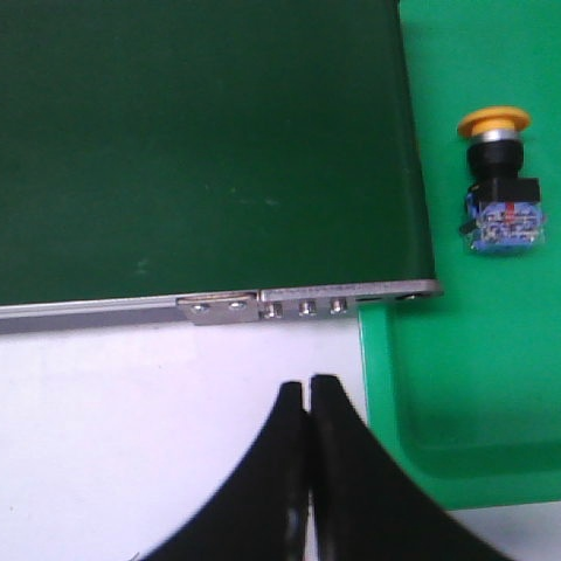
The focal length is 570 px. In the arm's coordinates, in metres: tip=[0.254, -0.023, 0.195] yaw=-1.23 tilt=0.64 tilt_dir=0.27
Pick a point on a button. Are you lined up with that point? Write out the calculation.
Button: at (498, 180)
Where the gripper would land if lowered straight down: (301, 431)
Error right in the image ≈ 0.105 m
Error up in the image ≈ 0.123 m
Image right, in the arm's axes = (cos(yaw), sin(yaw)) = (cos(-1.23), sin(-1.23)) = (0.334, -0.942)
Image up, in the arm's axes = (-sin(yaw), cos(yaw)) = (0.942, 0.334)
Move = error right × image right + error up × image up = 0.105 × (0.334, -0.942) + 0.123 × (0.942, 0.334) = (0.151, -0.058) m
Target = tip + move = (0.254, -0.023) + (0.151, -0.058) = (0.405, -0.081) m
Length of the move = √(0.151² + (-0.058)²) = 0.162 m
Lined up (within 0.02 m)? 0.162 ≥ 0.02, so no
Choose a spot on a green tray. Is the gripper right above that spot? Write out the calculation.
Green tray: at (542, 387)
Where the gripper would land if lowered straight down: (301, 431)
Error right in the image ≈ 0.128 m
Error up in the image ≈ 0.019 m
Image right, in the arm's axes = (cos(yaw), sin(yaw)) = (cos(-1.23), sin(-1.23)) = (0.334, -0.942)
Image up, in the arm's axes = (-sin(yaw), cos(yaw)) = (0.942, 0.334)
Move = error right × image right + error up × image up = 0.128 × (0.334, -0.942) + 0.019 × (0.942, 0.334) = (0.061, -0.114) m
Target = tip + move = (0.254, -0.023) + (0.061, -0.114) = (0.315, -0.137) m
Length of the move = √(0.061² + (-0.114)²) = 0.129 m
Lined up (within 0.02 m)? 0.129 ≥ 0.02, so no
